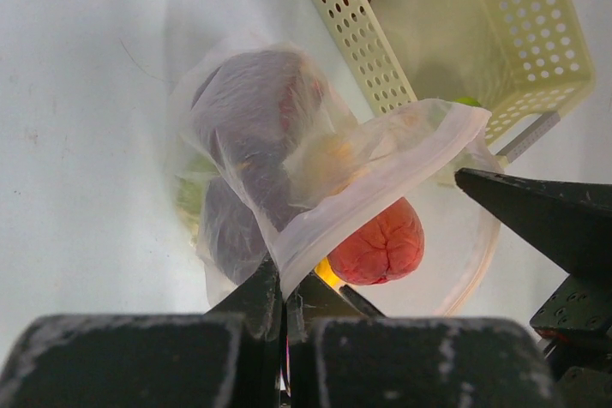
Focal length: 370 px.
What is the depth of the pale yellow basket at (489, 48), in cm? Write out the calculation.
Physical size: about 25.4 cm
Edge pixels: (357, 80), (594, 80)
Size in the image = 594 - 357 = 237 px
Depth = focal length * physical size / size in the image = 370 * 25.4 / 237 = 39.7 cm
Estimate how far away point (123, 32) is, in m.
0.311
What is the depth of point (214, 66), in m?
0.337
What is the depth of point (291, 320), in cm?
7.6
